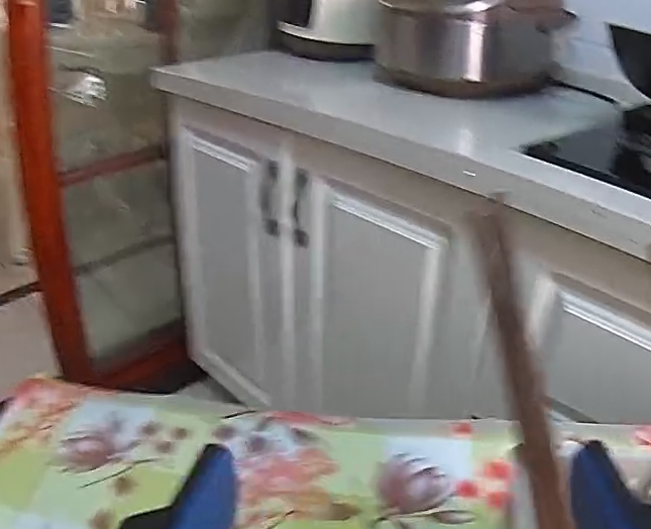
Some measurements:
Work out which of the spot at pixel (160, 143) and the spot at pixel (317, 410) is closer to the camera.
The spot at pixel (317, 410).
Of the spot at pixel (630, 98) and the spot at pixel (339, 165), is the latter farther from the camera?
No.
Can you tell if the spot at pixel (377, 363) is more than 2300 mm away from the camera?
No.
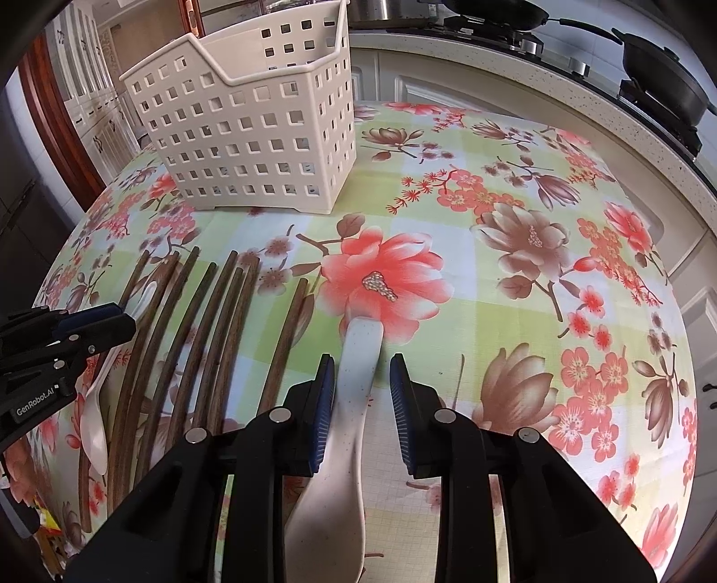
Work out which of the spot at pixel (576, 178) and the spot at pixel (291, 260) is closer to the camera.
The spot at pixel (291, 260).
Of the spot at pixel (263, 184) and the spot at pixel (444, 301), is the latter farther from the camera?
No.
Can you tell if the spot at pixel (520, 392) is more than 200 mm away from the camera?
No.
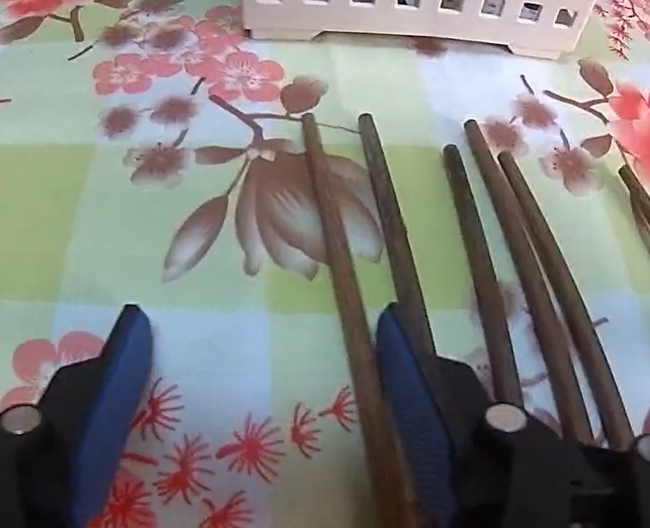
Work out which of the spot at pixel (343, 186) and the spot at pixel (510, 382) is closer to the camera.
The spot at pixel (510, 382).
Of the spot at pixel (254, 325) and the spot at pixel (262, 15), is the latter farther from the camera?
Yes.
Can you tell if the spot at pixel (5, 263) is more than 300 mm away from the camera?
No.
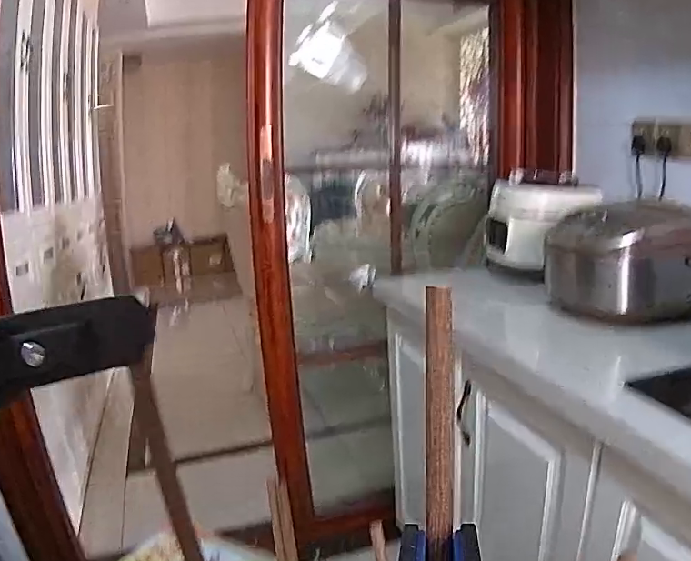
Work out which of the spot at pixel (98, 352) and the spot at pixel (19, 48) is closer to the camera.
The spot at pixel (98, 352).
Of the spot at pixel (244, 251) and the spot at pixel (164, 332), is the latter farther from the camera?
Yes.
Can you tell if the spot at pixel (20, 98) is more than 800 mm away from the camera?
Yes.
